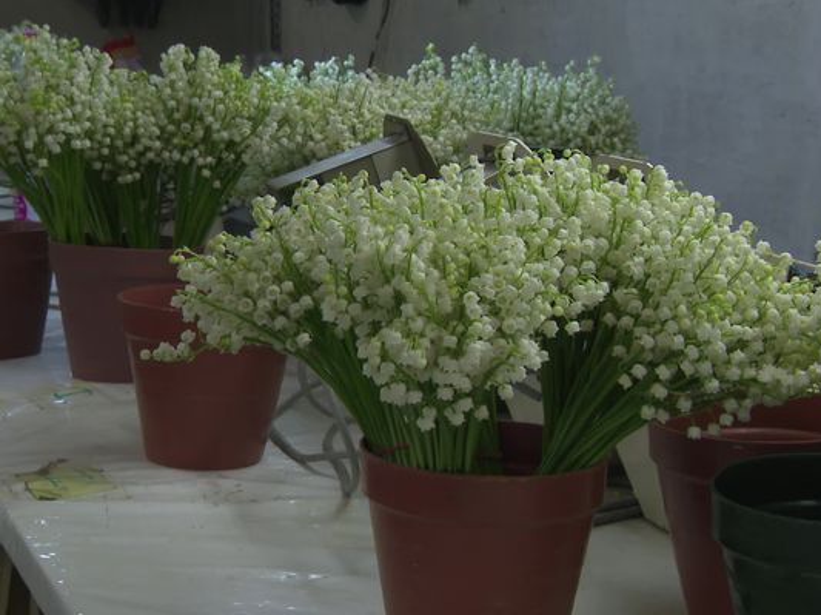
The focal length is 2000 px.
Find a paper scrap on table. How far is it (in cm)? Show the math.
Position in the image: (65, 481)
Edges: (17, 477), (116, 486)
Size in the image = sqrt((116 - 17)^2 + (486 - 477)^2) = 99 px
Real size ≈ 8.0 cm
Depth = focal length * real size / size in the image = 2000 * 8.0 / 99 = 161.6 cm
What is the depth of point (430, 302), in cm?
111.0
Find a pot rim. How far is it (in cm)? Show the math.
Position in the image: (476, 475)
Edges: (362, 453), (606, 466)
Size in the image = sqrt((606 - 362)^2 + (466 - 453)^2) = 244 px
Real size ≈ 14.5 cm
Depth = focal length * real size / size in the image = 2000 * 14.5 / 244 = 118.9 cm
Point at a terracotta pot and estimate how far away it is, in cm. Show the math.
Position in the image: (197, 390)
Edges: (120, 293), (254, 463)
Size in the image = sqrt((254 - 120)^2 + (463 - 293)^2) = 216 px
Real size ≈ 17.9 cm
Depth = focal length * real size / size in the image = 2000 * 17.9 / 216 = 165.7 cm
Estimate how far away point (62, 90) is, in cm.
183.3
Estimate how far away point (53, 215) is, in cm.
193.7
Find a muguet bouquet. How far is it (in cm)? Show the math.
Position in the image: (506, 307)
Edges: (182, 293), (806, 321)
Size in the image = sqrt((806 - 182)^2 + (321 - 293)^2) = 625 px
Real size ≈ 36.6 cm
Depth = focal length * real size / size in the image = 2000 * 36.6 / 625 = 117.1 cm
